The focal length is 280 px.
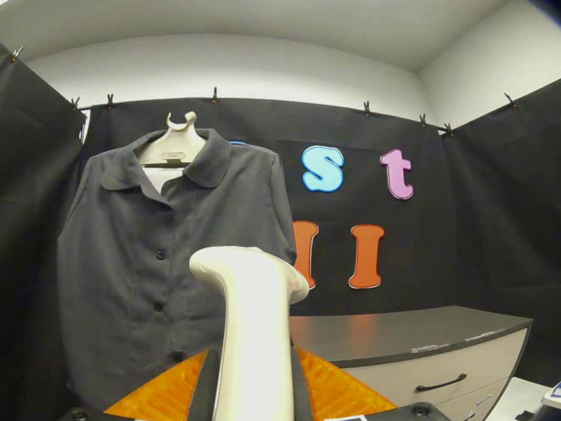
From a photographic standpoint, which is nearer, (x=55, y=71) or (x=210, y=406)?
(x=210, y=406)

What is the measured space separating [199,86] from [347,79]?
122.7cm

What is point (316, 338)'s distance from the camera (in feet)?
1.557

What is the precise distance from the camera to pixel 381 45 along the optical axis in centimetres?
209.5

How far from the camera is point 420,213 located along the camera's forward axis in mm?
1268

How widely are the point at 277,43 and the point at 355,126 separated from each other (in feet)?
4.868

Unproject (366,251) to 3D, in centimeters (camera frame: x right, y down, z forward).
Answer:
(38.3, 20.0, 118.1)

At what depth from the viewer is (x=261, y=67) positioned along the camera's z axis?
197.4 centimetres

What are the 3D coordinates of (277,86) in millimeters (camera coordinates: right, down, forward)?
(5, -1098, 1941)

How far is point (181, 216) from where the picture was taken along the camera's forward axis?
0.455m

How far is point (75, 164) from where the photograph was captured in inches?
43.40

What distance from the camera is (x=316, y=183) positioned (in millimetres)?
1219

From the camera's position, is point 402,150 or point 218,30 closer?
point 402,150

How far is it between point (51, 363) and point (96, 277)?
813 mm

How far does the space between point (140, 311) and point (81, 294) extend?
114 millimetres

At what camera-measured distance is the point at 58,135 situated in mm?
965

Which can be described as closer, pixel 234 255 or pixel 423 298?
pixel 234 255
